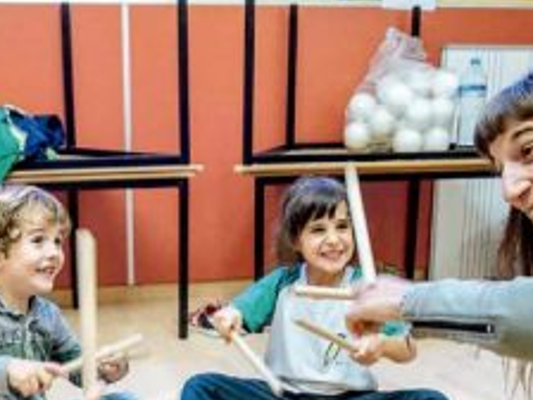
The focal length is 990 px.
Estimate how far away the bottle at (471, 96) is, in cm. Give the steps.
Edges: (474, 55), (469, 146)
True span ~ 36.1 cm
Apparent span = sqrt((474 - 469)**2 + (146 - 55)**2) = 91 px
Depth = focal length * true span / apparent span = 990 * 36.1 / 91 = 392.7 cm
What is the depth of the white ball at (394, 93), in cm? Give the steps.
Edges: (379, 84), (409, 105)
True span ~ 13.5 cm
Apparent span = sqrt((409 - 379)**2 + (105 - 84)**2) = 37 px
Depth = focal length * true span / apparent span = 990 * 13.5 / 37 = 361.2 cm
